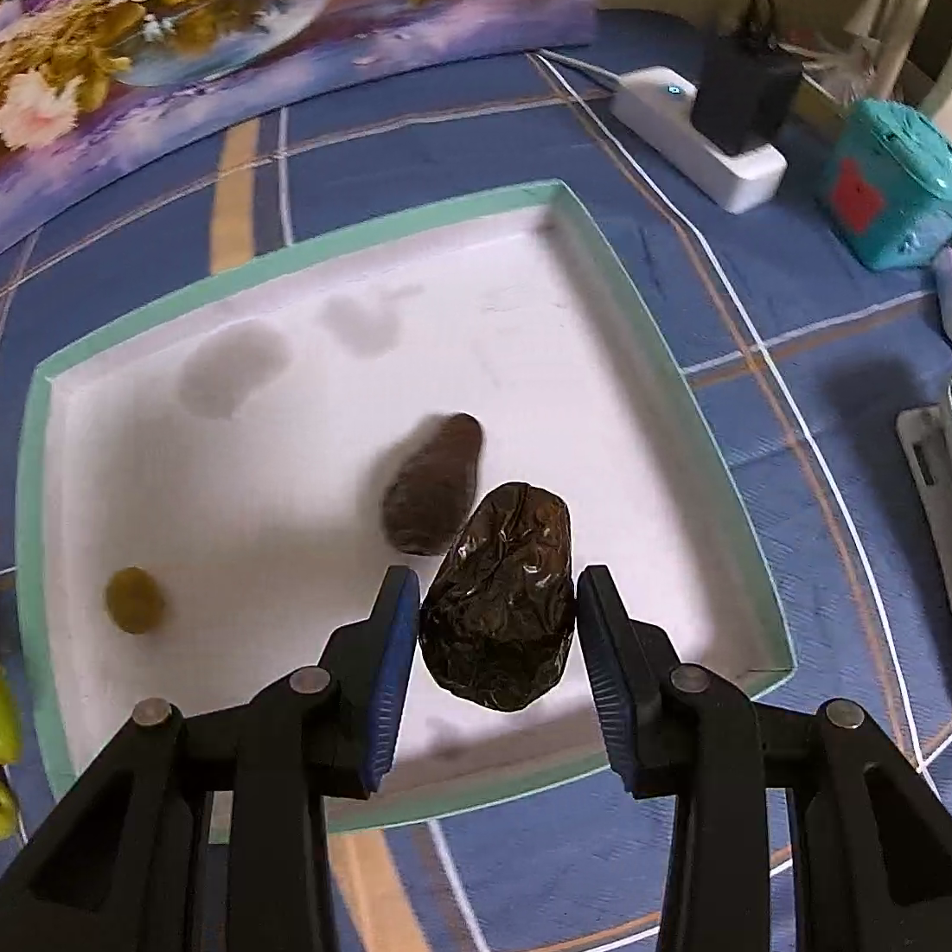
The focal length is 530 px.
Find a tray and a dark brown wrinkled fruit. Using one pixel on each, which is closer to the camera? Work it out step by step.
Tray: at (218, 441), depth ≈ 21.1 cm
Dark brown wrinkled fruit: at (430, 496), depth ≈ 16.8 cm
Comparison: 16.8 < 21.1
Closer: dark brown wrinkled fruit
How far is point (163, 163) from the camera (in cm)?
30.0
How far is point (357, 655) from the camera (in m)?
0.08
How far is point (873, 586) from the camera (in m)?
0.18
